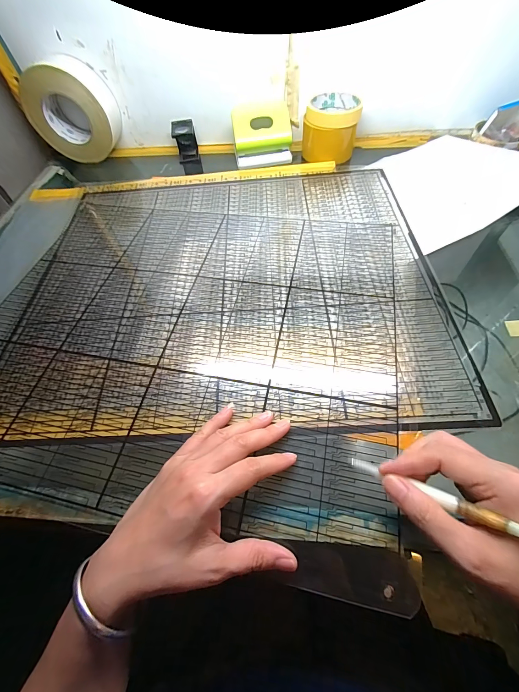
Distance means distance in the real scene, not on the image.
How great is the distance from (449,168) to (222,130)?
1.344ft

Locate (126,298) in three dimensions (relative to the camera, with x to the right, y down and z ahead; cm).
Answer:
(-17.0, -6.1, 36.9)

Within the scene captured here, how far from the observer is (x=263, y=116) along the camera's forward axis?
498 mm

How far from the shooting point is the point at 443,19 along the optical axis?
44.2 cm

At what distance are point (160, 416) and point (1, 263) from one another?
380mm

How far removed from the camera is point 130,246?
426 millimetres

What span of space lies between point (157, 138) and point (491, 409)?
2.301ft

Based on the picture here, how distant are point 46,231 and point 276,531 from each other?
53.6cm

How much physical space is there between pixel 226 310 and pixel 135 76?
1.612 feet

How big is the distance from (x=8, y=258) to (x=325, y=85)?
1.946 feet

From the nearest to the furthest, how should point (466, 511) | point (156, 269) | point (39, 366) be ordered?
point (466, 511)
point (39, 366)
point (156, 269)

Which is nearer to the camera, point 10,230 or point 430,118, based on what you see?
point 10,230

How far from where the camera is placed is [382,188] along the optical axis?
461 mm

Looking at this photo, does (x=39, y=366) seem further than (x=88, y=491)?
Yes

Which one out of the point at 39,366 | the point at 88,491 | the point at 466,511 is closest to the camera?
the point at 466,511

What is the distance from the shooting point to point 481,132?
1.630ft

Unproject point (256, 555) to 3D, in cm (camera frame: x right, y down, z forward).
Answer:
(-0.2, 15.0, 20.7)

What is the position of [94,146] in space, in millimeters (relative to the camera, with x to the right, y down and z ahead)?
(-316, -382, 553)

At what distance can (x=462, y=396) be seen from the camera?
270mm

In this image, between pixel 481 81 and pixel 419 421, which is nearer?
pixel 419 421

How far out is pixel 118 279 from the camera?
38.8 cm

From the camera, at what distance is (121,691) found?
21.7cm

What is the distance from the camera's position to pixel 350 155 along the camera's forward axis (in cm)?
52.3
